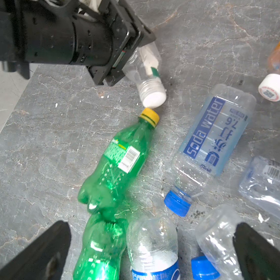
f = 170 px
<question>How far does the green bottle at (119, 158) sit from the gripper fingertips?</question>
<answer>5.8 in</answer>
